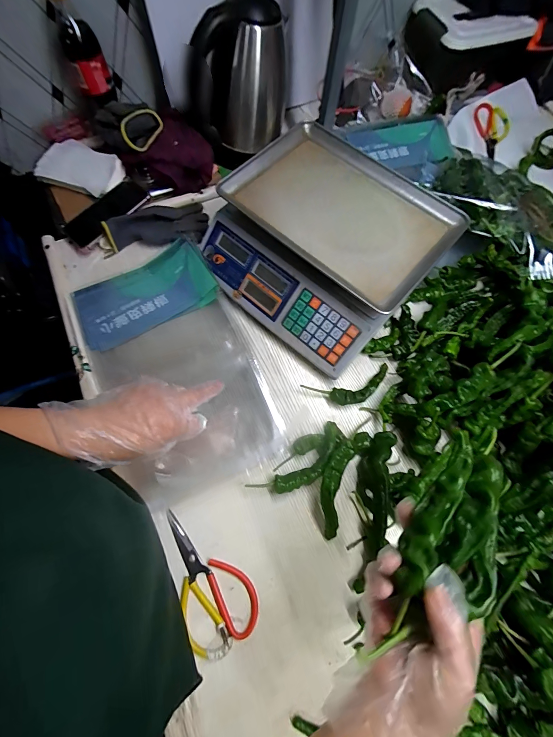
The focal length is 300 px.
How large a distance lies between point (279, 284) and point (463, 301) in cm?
30.9

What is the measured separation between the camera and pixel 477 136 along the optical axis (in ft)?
2.246

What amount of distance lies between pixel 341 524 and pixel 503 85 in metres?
1.065

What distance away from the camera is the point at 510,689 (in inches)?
13.07

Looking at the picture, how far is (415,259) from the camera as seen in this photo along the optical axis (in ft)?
1.471

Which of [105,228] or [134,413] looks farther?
[105,228]

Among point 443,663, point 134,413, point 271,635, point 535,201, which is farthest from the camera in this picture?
point 535,201

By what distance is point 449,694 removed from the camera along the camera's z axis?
200 millimetres

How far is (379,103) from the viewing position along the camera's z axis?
2.432 ft

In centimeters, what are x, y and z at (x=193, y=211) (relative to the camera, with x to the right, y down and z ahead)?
(-16.7, -31.4, 60.5)

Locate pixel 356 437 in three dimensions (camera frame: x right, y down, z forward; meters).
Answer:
(0.119, 0.103, 0.450)

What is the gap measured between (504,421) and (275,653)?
42.1 cm

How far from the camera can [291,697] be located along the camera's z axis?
1.178 ft

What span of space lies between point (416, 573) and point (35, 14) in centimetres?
96.9

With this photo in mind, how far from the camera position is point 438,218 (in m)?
0.477

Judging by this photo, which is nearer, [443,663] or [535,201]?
[443,663]

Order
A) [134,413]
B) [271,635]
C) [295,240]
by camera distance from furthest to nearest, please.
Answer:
1. [295,240]
2. [271,635]
3. [134,413]

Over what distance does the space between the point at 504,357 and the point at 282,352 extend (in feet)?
1.039

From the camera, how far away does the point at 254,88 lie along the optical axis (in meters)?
0.547

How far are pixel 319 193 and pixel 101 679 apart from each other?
0.598m

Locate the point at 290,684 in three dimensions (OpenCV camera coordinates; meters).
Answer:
(0.017, 0.379, 0.363)

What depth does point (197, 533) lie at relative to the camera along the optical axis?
41.8 cm

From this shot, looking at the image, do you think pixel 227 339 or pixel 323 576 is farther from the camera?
pixel 227 339
